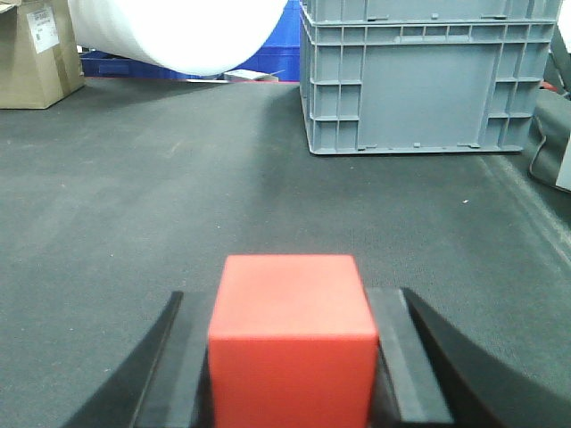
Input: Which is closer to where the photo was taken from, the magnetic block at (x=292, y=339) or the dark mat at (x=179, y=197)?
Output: The magnetic block, by the look of it.
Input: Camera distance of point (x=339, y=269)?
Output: It's roughly 110 mm from the lens.
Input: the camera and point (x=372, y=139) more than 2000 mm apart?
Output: no
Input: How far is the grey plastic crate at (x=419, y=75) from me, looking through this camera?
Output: Around 789 mm.
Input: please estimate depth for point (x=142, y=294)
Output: It's roughly 500 mm from the lens.
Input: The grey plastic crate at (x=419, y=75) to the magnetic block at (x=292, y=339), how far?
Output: The distance is about 781 mm.
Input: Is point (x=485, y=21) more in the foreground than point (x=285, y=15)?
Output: yes
